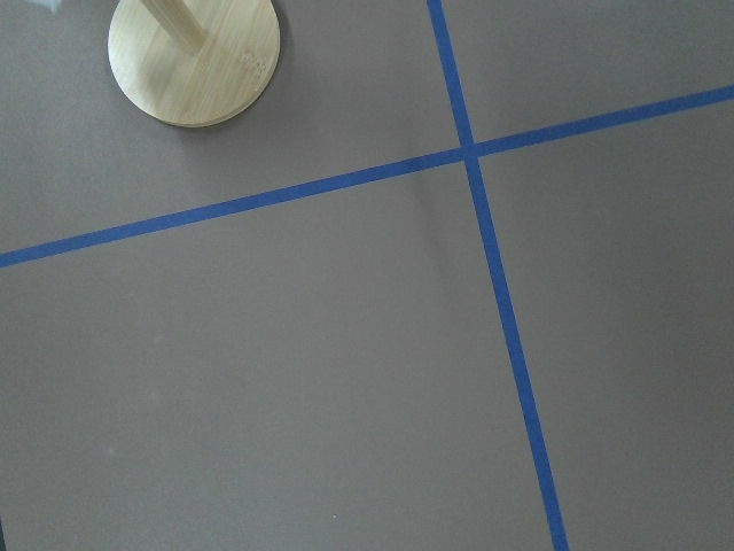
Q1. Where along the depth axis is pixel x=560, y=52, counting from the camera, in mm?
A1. 382 mm

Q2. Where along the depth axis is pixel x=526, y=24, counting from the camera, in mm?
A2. 384 mm

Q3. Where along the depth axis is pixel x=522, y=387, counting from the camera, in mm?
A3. 373 mm

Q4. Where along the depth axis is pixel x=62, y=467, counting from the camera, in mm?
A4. 390 mm

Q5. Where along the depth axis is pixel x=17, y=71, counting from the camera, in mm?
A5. 405 mm

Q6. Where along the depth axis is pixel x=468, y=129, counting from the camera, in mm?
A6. 383 mm

